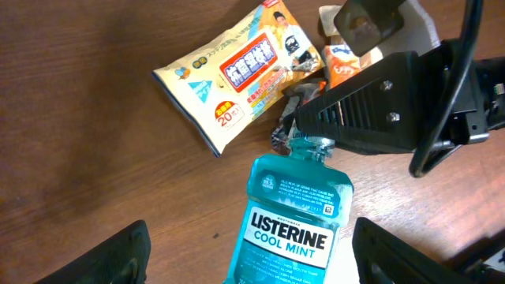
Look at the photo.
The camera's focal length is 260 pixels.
- the small blue Listerine bottle at pixel (298, 190) z-depth: 15 centimeters.
- the small blue Listerine bottle at pixel (298, 190) left/right of gripper: Right.
